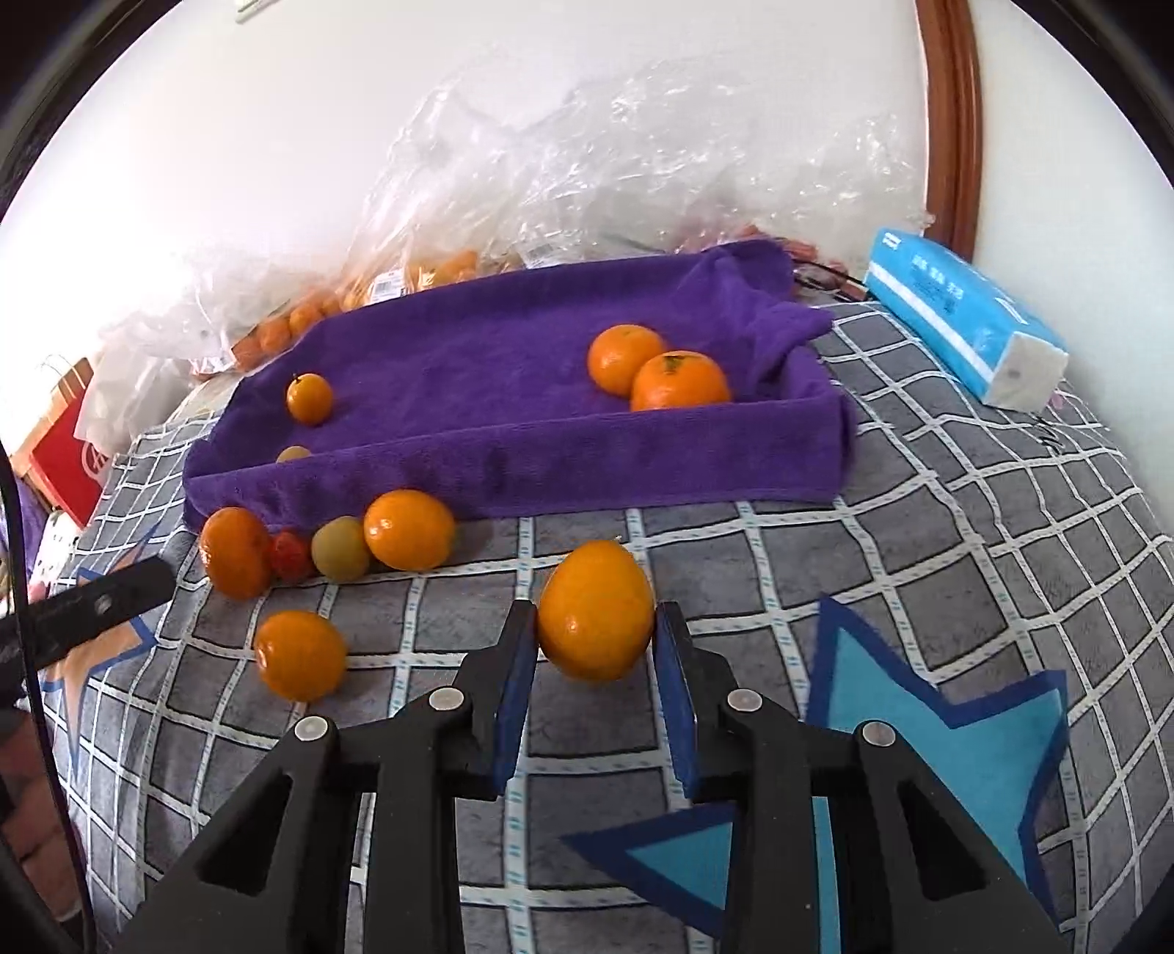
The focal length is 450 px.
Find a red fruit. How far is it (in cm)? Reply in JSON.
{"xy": [291, 561], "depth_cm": 15.8}
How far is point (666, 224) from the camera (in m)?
0.31
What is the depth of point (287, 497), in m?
0.17
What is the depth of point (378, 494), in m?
0.17
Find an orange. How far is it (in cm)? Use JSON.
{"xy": [596, 601], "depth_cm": 10.6}
